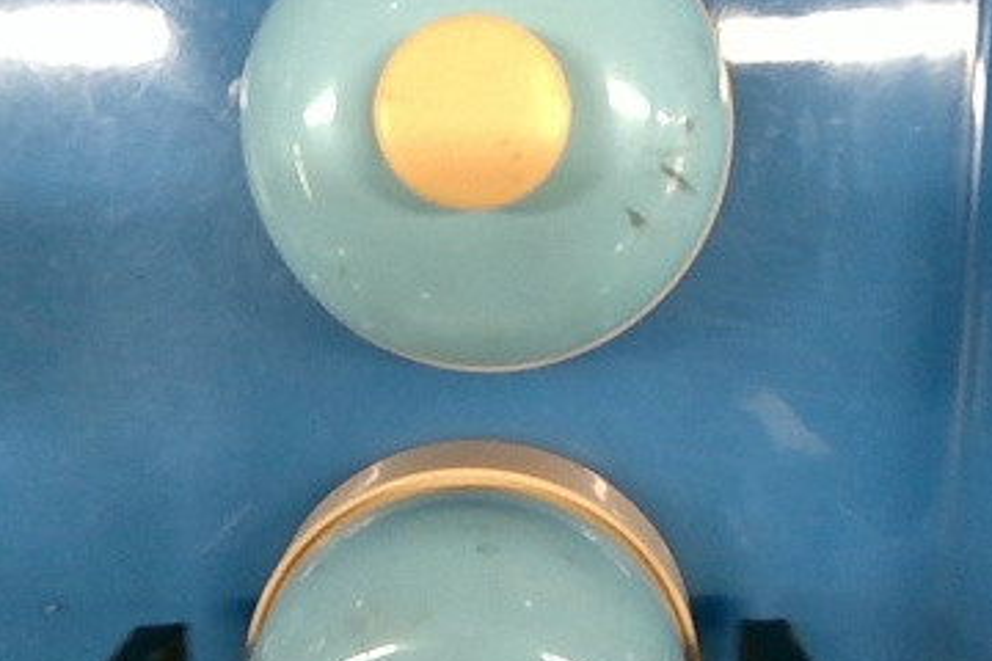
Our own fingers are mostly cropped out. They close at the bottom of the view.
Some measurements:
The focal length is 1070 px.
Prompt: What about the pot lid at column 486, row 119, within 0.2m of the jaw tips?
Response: Yes.

